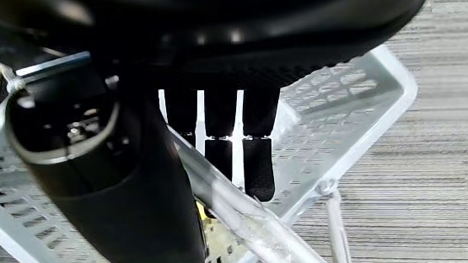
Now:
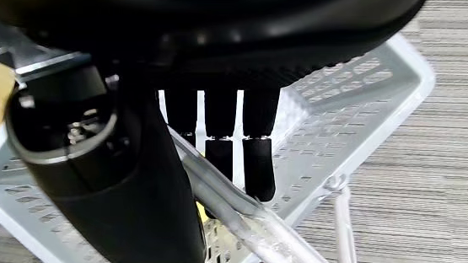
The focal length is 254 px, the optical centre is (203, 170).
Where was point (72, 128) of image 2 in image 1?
on the gripper
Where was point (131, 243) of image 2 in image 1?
on the gripper
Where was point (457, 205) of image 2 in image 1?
out of view
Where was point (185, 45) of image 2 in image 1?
on the gripper
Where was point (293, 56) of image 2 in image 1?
on the gripper
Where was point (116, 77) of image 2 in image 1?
on the gripper
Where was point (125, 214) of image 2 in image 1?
on the gripper
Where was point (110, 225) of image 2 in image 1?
on the gripper
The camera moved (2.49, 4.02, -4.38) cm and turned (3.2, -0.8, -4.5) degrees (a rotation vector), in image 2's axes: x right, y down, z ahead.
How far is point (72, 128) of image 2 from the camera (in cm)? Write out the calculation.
In image 1: it moves with the camera, so can't triangulate
Depth ≈ 5.8 cm
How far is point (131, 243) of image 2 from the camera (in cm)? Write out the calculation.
In image 1: it moves with the camera, so can't triangulate
Depth ≈ 7.6 cm
